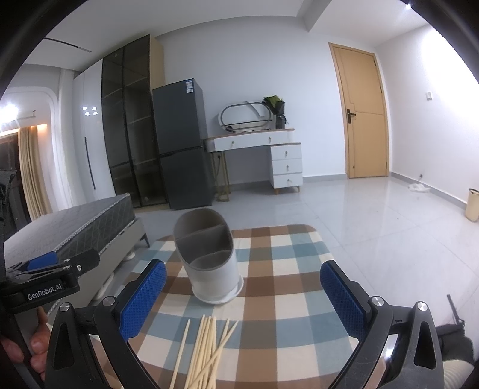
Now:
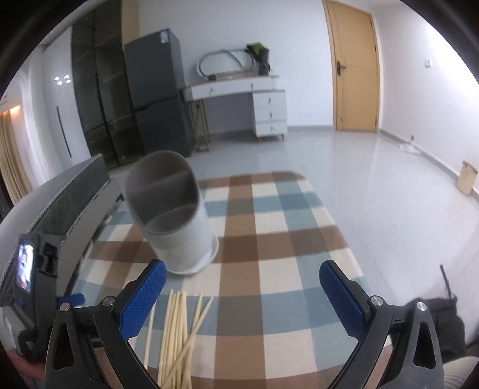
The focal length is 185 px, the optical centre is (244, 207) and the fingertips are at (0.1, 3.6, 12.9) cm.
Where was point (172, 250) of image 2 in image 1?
[208, 283]
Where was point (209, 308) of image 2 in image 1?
[234, 328]
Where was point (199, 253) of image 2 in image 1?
[228, 288]
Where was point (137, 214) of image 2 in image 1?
[181, 254]
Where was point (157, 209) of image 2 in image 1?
[198, 251]
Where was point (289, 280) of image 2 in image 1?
[298, 309]
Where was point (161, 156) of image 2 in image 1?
[201, 211]
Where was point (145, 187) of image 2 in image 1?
[190, 234]
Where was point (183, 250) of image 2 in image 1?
[216, 284]
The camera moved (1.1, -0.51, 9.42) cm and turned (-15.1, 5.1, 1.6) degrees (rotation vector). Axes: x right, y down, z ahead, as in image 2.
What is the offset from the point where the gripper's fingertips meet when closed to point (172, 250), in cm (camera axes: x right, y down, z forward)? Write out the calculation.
In image 1: (208, 283)
Lens distortion: too large to triangulate
Depth by eye: about 24.2 cm
Right of the camera: about -10.1 cm
Down from the camera: about 6.0 cm
From the fingertips = (right, down, depth) - fingertips = (-10.1, 6.0, 24.2) - (0.1, 3.6, 12.9) = (-10.2, 2.4, 11.3) cm
Between the fingers? no
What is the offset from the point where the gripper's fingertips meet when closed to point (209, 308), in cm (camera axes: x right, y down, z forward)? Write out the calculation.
In image 1: (234, 328)
Lens distortion: too large to triangulate
Depth by eye: about 23.9 cm
Right of the camera: about -5.1 cm
Down from the camera: about 14.7 cm
From the fingertips = (right, down, depth) - fingertips = (-5.1, 14.7, 23.9) - (0.1, 3.6, 12.9) = (-5.2, 11.1, 11.0) cm
Between the fingers? no
